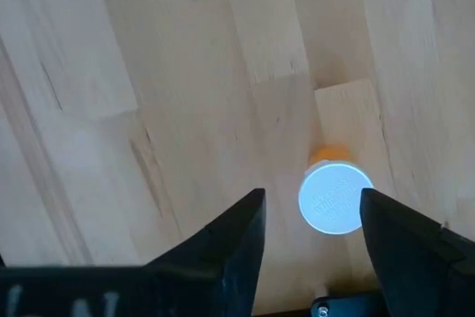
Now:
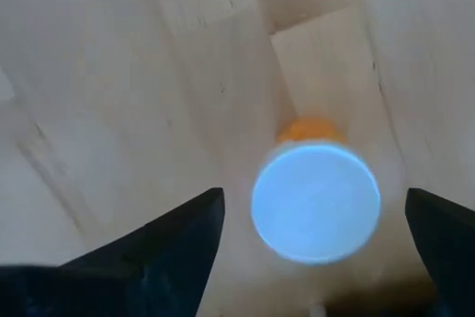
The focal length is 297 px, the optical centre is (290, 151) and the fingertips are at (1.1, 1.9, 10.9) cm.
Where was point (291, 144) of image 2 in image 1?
[325, 162]
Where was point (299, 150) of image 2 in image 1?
[329, 165]
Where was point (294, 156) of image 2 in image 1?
[326, 169]
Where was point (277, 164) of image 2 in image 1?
[316, 174]
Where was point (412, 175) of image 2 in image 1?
[400, 193]
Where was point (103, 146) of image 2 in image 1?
[190, 153]
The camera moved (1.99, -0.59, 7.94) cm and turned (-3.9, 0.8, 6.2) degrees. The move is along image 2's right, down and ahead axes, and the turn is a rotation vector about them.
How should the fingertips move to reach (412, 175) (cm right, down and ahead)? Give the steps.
Match in image 1: (400, 193)
Lens distortion: small
Corrected for the turn = (400, 193) rotated by (3.9, -0.8, -6.2) degrees = (397, 161)
Shift in x = 397 - 412 = -15 px
Pixels from centre = 397 - 290 = 107 px
Depth = (focal length * move right - pixels from centre * move ahead) / shift = (297 * 1.99 - 107 * 7.94) / (-15) = (591.03 - 849.58) / (-15) = -258.55 / (-15) = 17.2 cm
Right of the camera = (x - centre x) * depth / focal length = (412 - 290) * 17.2 / 297 = 7.1 cm
Down from the camera = (y - centre y) * depth / focal length = (175 - 151) * 17.2 / 297 = 1.4 cm
From the fingertips = (right, down, depth) - fingertips = (7.1, 1.4, 17.2) - (1.1, 1.9, 10.9) = (6.0, -0.5, 6.3) cm
Would the fingertips close on that exact spot? no
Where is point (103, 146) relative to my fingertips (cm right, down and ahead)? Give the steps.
Match in image 1: (190, 153)
Lens distortion: small
Corrected for the turn = (190, 153) rotated by (3.9, -0.8, -6.2) degrees = (185, 144)
Shift in x = 185 - 103 = 82 px
Pixels from centre = 185 - 290 = -105 px
Depth = (focal length * move right - pixels from centre * move ahead) / shift = (297 * 1.99 - (-105) * 7.94) / 82 = (591.03 - (-833.7)) / 82 = 1424.73 / 82 = 17.4 cm
Right of the camera = (x - centre x) * depth / focal length = (103 - 290) * 17.4 / 297 = -11.0 cm
Down from the camera = (y - centre y) * depth / focal length = (146 - 151) * 17.4 / 297 = -0.3 cm
From the fingertips = (right, down, depth) - fingertips = (-11.0, -0.3, 17.4) - (1.1, 1.9, 10.9) = (-12.1, -2.2, 6.5) cm
Would the fingertips close on that exact spot? no
